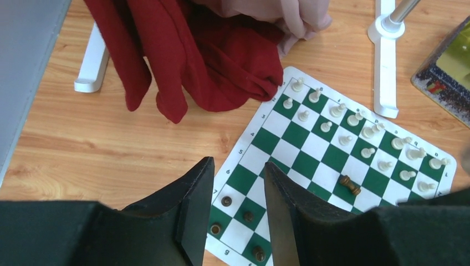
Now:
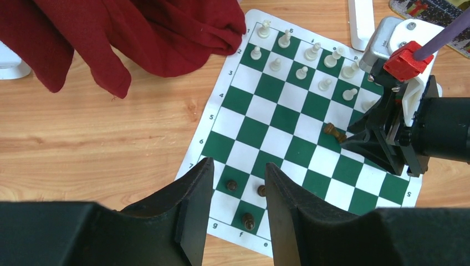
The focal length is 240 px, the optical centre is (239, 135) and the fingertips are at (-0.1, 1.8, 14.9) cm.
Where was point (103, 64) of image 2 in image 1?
[172, 95]
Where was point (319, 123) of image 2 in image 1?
[336, 174]
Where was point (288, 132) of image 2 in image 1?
[307, 177]
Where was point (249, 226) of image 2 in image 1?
[259, 257]
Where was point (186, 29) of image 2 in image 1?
[233, 75]
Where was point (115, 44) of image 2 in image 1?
[182, 80]
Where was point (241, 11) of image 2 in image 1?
[281, 67]
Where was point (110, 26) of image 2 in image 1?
[184, 67]
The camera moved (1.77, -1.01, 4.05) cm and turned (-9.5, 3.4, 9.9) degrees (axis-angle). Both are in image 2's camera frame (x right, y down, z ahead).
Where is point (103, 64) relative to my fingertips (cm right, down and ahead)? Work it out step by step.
Same point in image 1: (172, 95)
Lens distortion: small
Corrected for the turn = (172, 95) rotated by (9.5, -3.4, -9.9) degrees = (144, 66)
Parallax in x = 144 - 103 = 41 px
Pixels from centre = 144 - 239 = -95 px
Depth = (focal length * move right - pixels from centre * move ahead) / parallax = (240 * 1.77 - (-95) * 4.05) / 41 = (424.8 - (-384.75)) / 41 = 809.55 / 41 = 19.7 cm
Right of the camera = (x - centre x) * depth / focal length = (103 - 239) * 19.7 / 240 = -11.2 cm
Down from the camera = (y - centre y) * depth / focal length = (64 - 135) * 19.7 / 240 = -5.8 cm
From the fingertips = (right, down, depth) - fingertips = (-11.2, -5.8, 19.7) - (-0.1, 1.8, 14.9) = (-11.1, -7.6, 4.8) cm
Between the fingers? no
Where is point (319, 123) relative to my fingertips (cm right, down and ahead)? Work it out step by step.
Same point in image 1: (336, 174)
Lens distortion: small
Corrected for the turn = (336, 174) rotated by (9.5, -3.4, -9.9) degrees = (321, 118)
Parallax in y = 118 - 123 = -5 px, too small to triangulate
Estimated depth ≈ 35.3 cm
Right of the camera = (x - centre x) * depth / focal length = (319 - 239) * 35.3 / 240 = 11.8 cm
Down from the camera = (y - centre y) * depth / focal length = (123 - 135) * 35.3 / 240 = -1.8 cm
From the fingertips = (right, down, depth) - fingertips = (11.8, -1.8, 35.3) - (-0.1, 1.8, 14.9) = (11.9, -3.6, 20.4) cm
Between the fingers? no
